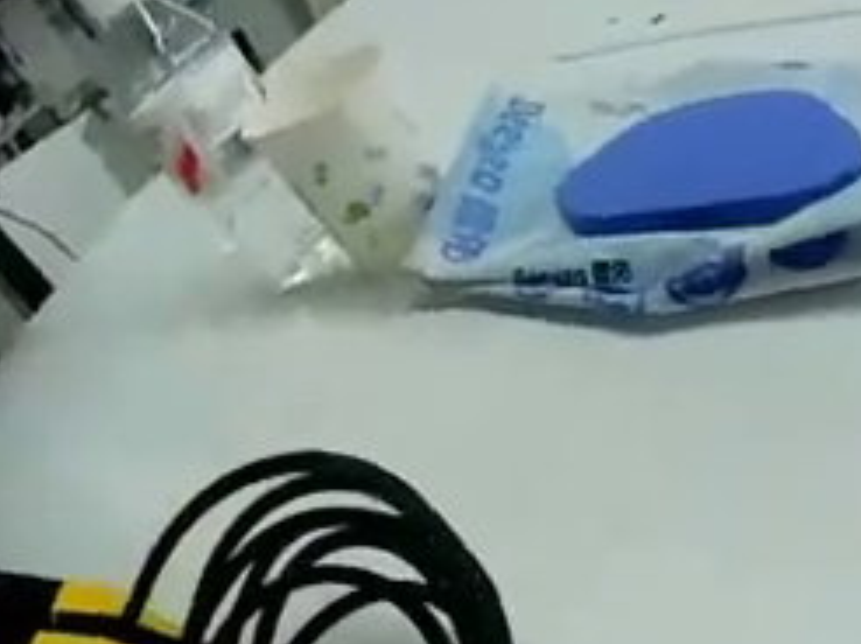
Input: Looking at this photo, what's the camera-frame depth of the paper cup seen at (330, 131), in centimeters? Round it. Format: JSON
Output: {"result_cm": 26}
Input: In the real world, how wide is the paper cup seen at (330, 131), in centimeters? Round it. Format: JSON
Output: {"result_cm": 5}
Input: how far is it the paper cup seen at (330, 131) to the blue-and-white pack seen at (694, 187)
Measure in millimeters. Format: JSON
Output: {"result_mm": 130}
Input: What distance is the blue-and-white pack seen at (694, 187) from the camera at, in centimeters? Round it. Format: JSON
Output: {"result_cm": 23}
